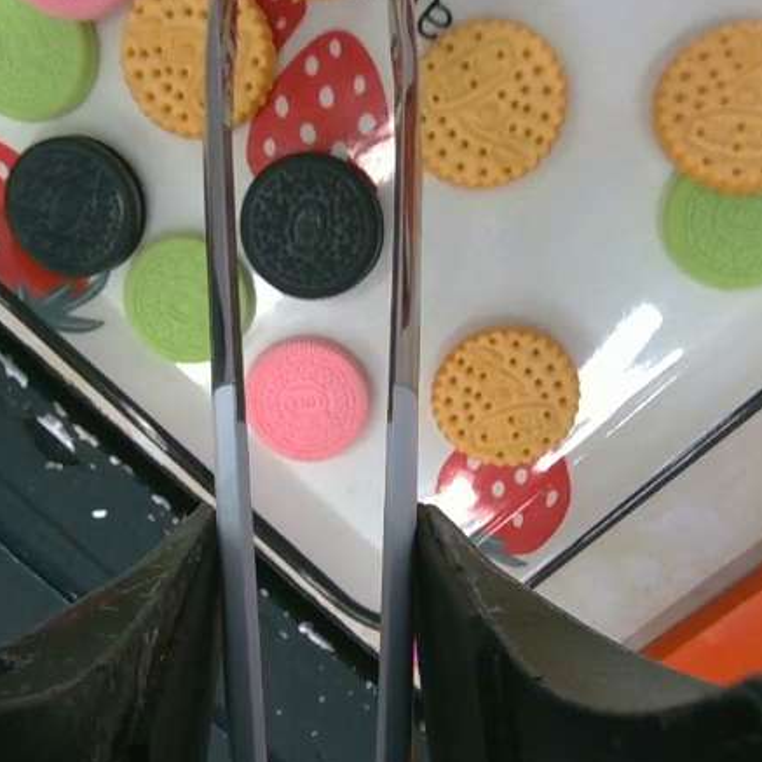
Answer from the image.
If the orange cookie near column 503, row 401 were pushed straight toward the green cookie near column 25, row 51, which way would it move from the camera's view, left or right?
left
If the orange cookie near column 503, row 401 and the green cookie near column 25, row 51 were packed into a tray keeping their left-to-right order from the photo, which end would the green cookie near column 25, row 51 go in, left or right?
left
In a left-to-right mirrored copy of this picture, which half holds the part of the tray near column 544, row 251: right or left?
left
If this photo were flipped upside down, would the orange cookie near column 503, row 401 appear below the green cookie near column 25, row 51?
no
